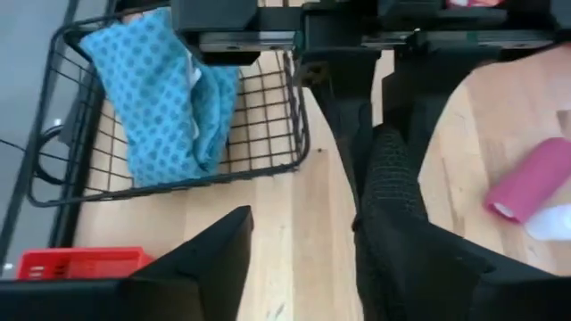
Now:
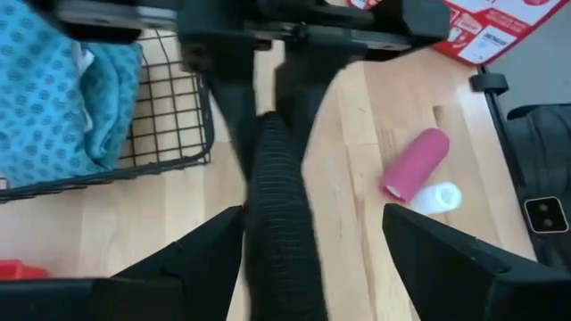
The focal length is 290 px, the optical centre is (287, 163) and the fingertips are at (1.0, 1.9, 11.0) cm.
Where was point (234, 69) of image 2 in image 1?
[352, 83]
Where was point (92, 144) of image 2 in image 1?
[199, 150]
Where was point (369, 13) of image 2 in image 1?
[503, 11]
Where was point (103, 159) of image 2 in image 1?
[207, 164]
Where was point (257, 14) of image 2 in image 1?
[375, 27]
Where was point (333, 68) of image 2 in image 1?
[457, 73]
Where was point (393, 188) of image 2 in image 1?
[503, 206]
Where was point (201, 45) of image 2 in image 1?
[321, 63]
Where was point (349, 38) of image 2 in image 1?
[474, 41]
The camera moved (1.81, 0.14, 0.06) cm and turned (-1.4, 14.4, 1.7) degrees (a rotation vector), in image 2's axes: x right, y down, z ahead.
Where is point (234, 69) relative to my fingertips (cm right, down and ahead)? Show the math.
Same point in image 1: (352, 83)
Lens distortion: small
Without the rotation = (352, 83) rotated by (1.4, -14.4, -1.7) degrees = (276, 76)
Disparity in x = 276 - 234 = 42 px
Pixels from centre = 276 - 287 = -11 px
Depth = (focal length · move right - pixels from centre · move ahead) / disparity = (290 · 1.81 - (-11) · 0.06) / 42 = (524.9 - (-0.66)) / 42 = 525.56 / 42 = 12.5 cm
Right of the camera = (x - centre x) · depth / focal length = (234 - 287) · 12.5 / 290 = -2.3 cm
Down from the camera = (y - centre y) · depth / focal length = (69 - 163) · 12.5 / 290 = -4.1 cm
Offset = (right, down, depth) - fingertips = (-2.3, -4.1, 12.5) - (1.0, 1.9, 11.0) = (-3.3, -6.0, 1.5) cm
Between the fingers? no
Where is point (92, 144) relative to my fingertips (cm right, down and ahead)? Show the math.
Same point in image 1: (199, 150)
Lens distortion: small, but the shift is too small to rely on once the turn is undone
Depth ≈ 27.7 cm
Right of the camera ≈ -18.9 cm
Down from the camera ≈ -1.9 cm
Offset = (right, down, depth) - fingertips = (-18.9, -1.9, 27.7) - (1.0, 1.9, 11.0) = (-19.9, -3.8, 16.7) cm
Between the fingers? no
